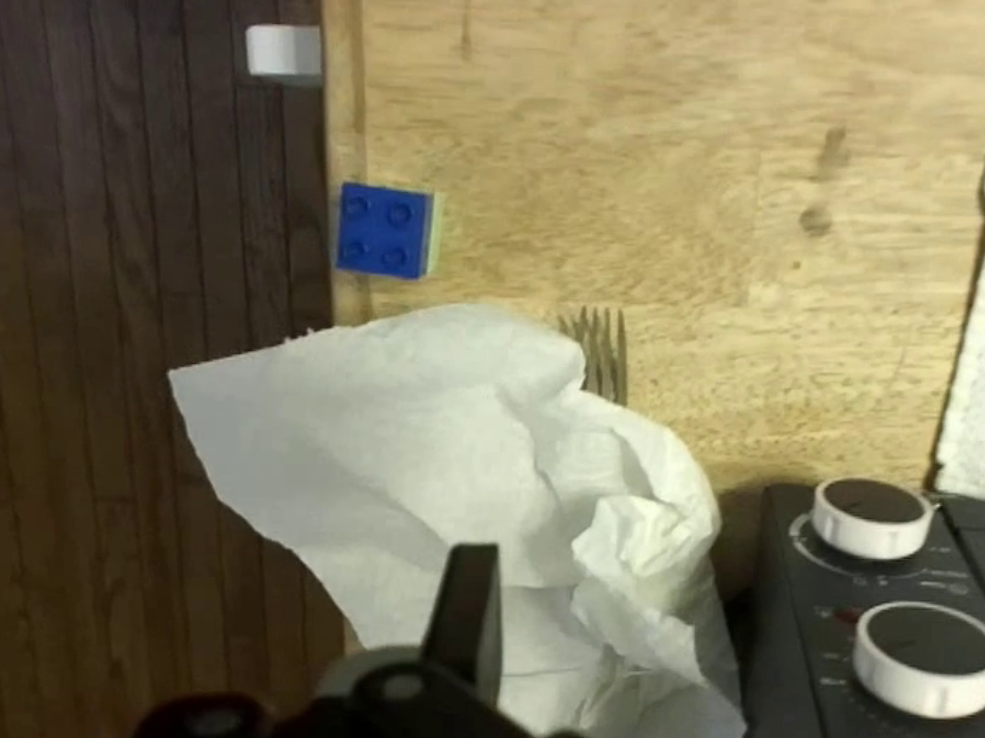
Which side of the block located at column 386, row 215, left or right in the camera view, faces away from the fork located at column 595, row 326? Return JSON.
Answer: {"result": "left"}
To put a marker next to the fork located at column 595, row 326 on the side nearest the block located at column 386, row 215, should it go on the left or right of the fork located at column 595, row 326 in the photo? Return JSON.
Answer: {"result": "left"}
